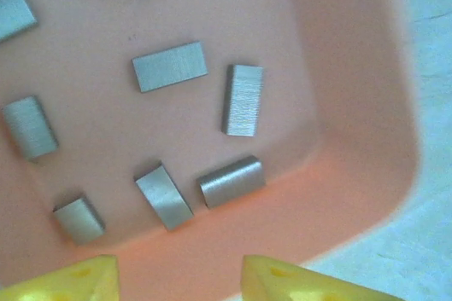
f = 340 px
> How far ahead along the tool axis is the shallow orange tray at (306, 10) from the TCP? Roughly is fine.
~63 millimeters
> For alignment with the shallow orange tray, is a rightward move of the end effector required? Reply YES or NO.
YES
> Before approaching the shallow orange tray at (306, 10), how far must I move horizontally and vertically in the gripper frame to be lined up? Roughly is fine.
47 millimeters right, 63 millimeters up
